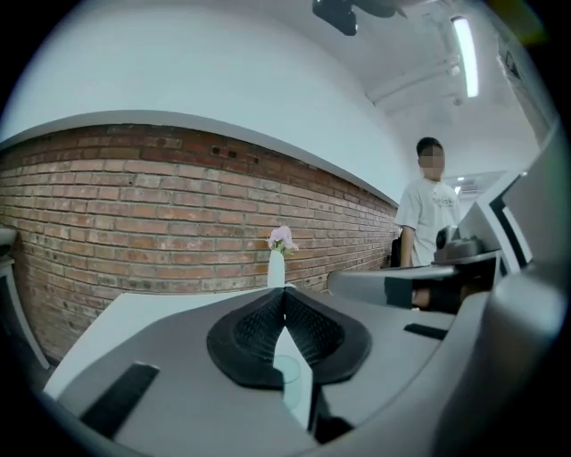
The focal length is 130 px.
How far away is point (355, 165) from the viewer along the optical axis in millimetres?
802

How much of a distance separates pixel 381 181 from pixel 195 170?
1372 millimetres

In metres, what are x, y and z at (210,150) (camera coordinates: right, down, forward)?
(-0.316, -0.324, 0.490)

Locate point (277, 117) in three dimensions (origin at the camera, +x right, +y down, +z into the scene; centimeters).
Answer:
(-2.9, -47.5, 49.3)

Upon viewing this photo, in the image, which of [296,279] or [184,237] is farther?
[296,279]

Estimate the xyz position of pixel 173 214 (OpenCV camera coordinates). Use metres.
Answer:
(-0.422, -0.043, 0.430)

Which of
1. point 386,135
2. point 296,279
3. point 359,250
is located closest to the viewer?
point 296,279

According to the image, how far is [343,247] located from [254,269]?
0.663 metres

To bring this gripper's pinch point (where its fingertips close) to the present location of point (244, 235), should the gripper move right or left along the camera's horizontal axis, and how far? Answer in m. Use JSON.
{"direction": "left", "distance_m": 0.183}

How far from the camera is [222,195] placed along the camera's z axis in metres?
0.528

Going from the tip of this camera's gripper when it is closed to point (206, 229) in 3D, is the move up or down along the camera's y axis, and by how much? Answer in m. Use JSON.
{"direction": "up", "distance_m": 0.038}

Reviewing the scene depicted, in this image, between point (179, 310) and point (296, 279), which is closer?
point (179, 310)

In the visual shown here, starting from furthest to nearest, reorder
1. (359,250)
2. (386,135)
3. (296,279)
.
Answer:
1. (386,135)
2. (359,250)
3. (296,279)

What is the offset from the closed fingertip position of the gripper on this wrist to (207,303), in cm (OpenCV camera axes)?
(-29.7, 23.9, 31.8)

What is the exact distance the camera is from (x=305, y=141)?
577 mm

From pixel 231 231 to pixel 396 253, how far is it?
1.622m

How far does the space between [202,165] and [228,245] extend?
0.353 m

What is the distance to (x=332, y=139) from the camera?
2.235 ft

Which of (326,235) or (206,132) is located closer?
(206,132)

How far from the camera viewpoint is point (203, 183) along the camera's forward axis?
0.488 m

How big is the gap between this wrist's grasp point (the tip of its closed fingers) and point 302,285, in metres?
0.702

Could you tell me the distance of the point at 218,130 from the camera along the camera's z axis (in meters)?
0.439

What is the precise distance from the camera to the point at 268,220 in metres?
0.639

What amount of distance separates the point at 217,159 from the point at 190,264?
0.452 metres

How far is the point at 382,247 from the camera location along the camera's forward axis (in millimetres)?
1357

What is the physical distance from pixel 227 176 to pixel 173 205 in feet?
0.817

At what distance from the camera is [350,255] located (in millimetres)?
986
